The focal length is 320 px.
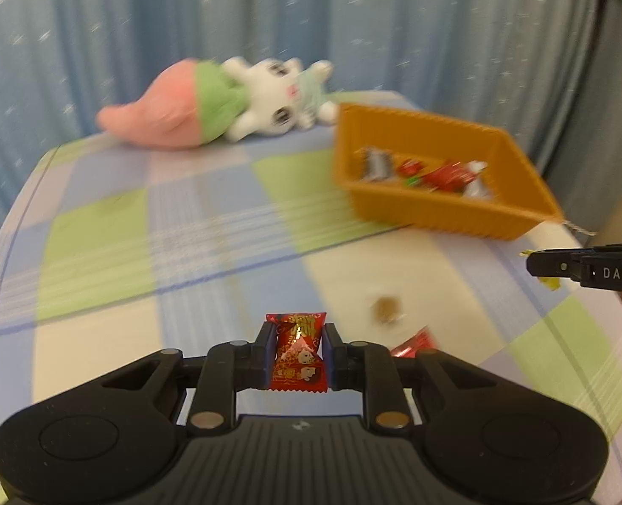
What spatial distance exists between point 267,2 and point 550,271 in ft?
2.110

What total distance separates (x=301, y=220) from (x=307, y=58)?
516mm

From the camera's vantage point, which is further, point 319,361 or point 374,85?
point 374,85

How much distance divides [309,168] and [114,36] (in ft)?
1.630

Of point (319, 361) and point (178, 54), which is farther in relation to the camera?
point (178, 54)

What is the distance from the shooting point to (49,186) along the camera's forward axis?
38.5 cm

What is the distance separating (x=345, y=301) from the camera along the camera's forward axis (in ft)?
0.930

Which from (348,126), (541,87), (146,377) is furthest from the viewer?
(541,87)

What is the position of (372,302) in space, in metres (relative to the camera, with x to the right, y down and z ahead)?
(0.056, 0.045, 0.284)

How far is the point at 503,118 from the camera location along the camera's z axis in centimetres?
100.4

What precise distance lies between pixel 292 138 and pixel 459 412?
1.537 ft

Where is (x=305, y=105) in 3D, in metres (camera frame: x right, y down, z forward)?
(-0.008, -0.234, 0.470)

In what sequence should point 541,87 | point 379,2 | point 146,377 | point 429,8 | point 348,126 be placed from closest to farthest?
1. point 146,377
2. point 348,126
3. point 379,2
4. point 429,8
5. point 541,87

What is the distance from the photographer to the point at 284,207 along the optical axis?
36.1 centimetres

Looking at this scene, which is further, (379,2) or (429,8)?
(429,8)

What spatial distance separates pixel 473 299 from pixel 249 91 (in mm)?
401

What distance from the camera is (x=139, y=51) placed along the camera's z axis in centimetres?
49.4

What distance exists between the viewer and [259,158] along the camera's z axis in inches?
16.91

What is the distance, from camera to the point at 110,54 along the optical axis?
446 millimetres

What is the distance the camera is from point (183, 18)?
491mm

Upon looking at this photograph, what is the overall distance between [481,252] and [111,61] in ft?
2.375

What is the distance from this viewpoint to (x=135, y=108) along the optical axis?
384mm

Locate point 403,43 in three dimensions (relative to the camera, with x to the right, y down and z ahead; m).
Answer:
(0.253, -0.561, 0.691)
